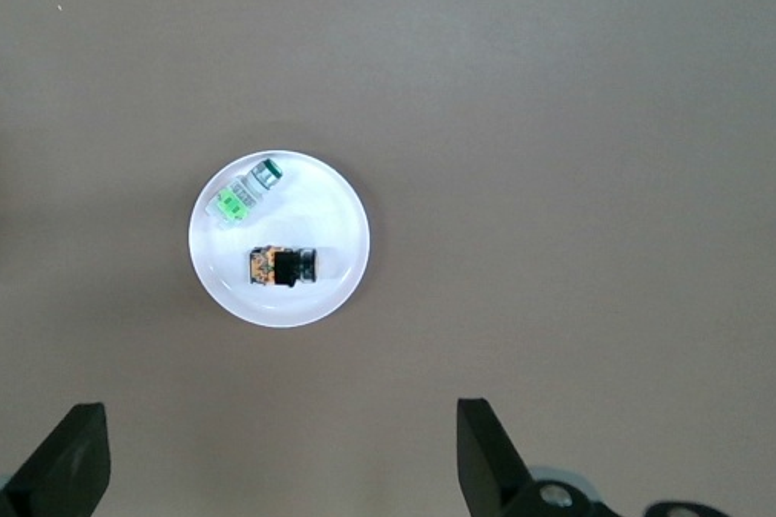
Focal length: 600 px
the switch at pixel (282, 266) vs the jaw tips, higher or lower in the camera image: Higher.
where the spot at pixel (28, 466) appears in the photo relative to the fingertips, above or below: Below.
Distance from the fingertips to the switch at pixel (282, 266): 17.1 inches.
